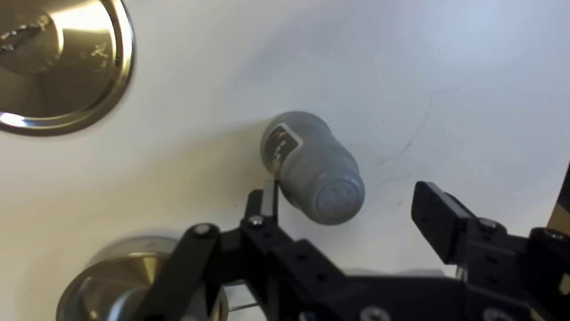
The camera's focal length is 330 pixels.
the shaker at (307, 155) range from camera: 14.0 cm
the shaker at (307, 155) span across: 3.4 cm
